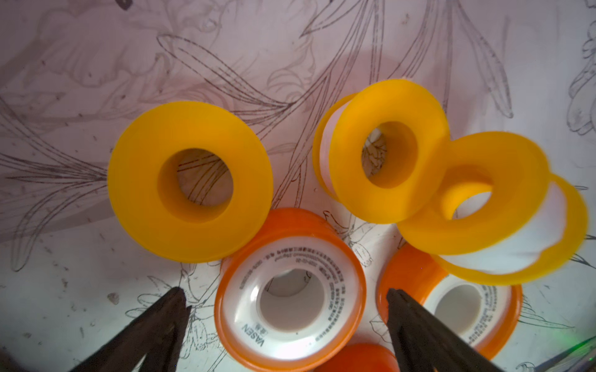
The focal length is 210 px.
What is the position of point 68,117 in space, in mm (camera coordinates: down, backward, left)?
(-26, -87, 92)

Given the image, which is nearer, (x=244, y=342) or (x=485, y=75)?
(x=244, y=342)

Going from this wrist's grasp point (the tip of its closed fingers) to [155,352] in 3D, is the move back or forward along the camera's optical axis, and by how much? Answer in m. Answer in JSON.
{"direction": "back", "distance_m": 0.022}

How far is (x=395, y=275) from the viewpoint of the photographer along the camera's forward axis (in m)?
0.119

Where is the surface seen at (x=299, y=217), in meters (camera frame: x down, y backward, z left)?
(0.016, -0.099, -0.005)

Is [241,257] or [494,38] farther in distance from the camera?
[494,38]

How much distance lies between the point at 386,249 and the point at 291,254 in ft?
0.227

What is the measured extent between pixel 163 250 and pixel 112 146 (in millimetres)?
51

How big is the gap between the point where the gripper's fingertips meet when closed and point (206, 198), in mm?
59

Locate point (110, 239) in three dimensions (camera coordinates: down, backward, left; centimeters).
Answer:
(2.6, -9.9, 8.4)

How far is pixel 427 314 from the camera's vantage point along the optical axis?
78mm

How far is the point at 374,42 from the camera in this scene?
0.336 feet

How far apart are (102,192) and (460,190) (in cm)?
16.2

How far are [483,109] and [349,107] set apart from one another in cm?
9.6

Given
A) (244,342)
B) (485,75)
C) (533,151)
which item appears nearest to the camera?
(533,151)

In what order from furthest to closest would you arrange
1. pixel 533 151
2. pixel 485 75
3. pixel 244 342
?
pixel 485 75 > pixel 244 342 > pixel 533 151

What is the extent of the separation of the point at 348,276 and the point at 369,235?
3.5 cm

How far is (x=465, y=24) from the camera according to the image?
10.8 cm

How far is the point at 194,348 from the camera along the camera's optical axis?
0.118m

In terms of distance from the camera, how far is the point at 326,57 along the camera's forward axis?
0.100 m

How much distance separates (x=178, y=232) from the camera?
81 mm

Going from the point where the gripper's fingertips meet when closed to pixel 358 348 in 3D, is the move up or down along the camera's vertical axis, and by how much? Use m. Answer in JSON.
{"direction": "down", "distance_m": 0.048}

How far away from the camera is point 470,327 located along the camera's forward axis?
11.7cm

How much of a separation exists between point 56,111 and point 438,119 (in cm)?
15.9

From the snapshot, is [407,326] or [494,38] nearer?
[407,326]

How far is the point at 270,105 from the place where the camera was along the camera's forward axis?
0.328 ft

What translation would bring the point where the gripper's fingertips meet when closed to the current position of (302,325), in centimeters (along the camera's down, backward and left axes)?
(1.3, -0.4, -0.7)
